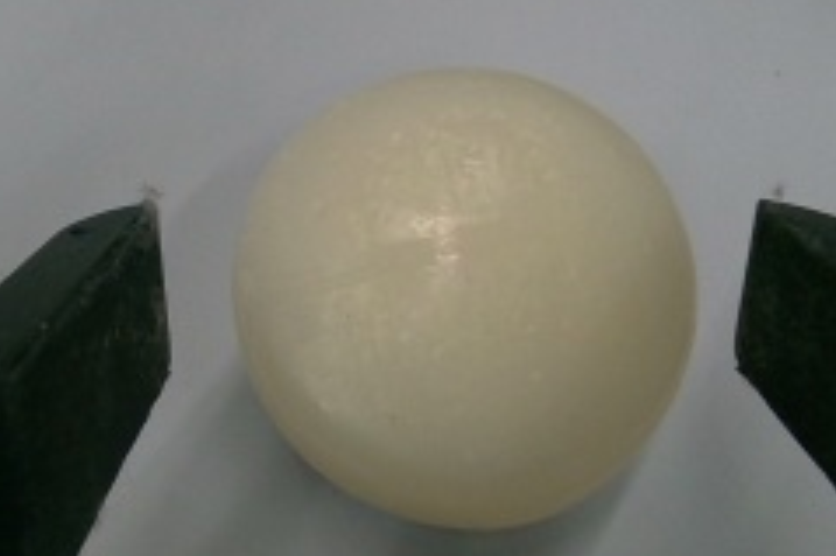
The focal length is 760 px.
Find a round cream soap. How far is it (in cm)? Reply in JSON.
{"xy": [463, 260], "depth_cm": 10.2}
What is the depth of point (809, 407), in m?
0.085
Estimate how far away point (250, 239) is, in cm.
10.8
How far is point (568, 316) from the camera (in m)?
0.099
